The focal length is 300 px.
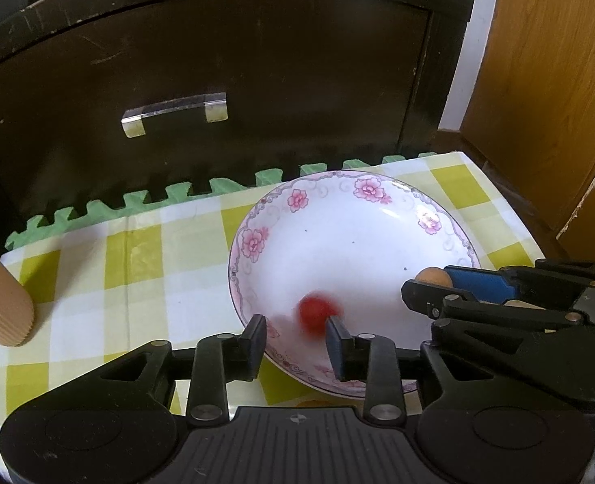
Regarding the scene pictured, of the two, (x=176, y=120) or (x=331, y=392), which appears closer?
(x=331, y=392)

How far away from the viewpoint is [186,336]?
19.8cm

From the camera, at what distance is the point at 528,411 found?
4.8cm

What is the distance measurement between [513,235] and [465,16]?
0.233 metres

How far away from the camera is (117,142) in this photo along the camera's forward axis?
0.775ft

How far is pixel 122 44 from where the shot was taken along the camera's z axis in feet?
0.567

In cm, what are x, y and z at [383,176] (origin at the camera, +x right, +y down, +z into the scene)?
(7.5, -5.7, 25.5)

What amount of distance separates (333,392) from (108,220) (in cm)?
25.5

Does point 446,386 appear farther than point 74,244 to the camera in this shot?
No

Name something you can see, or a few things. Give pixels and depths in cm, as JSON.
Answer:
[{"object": "red fruit", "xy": [317, 309], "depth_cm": 20.1}]

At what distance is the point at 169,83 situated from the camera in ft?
0.700

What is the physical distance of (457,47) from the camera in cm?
23.0

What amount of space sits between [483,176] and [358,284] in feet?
0.751

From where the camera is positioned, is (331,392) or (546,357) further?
(331,392)

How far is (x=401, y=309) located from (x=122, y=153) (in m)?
0.280

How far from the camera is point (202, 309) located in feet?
0.696

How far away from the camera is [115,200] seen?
277 millimetres

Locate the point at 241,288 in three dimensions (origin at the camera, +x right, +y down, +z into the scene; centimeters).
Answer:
(-3.6, 3.0, 19.1)
